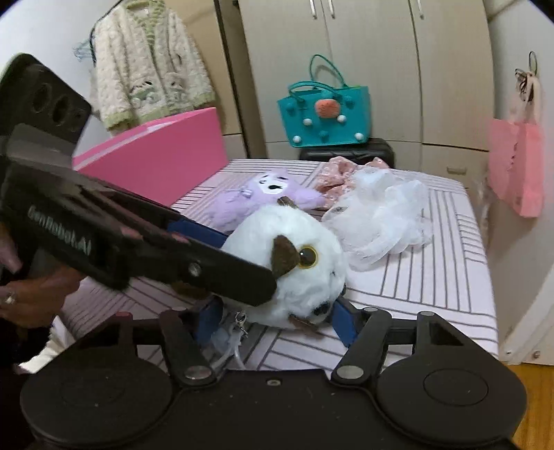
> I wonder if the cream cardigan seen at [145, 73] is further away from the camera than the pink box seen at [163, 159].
yes
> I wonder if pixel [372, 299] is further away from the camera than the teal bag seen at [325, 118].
no
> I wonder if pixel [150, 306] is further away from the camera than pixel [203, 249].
yes
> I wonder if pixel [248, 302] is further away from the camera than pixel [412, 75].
no
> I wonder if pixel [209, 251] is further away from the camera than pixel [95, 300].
no
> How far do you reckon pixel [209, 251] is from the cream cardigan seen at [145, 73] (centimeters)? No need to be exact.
112 cm
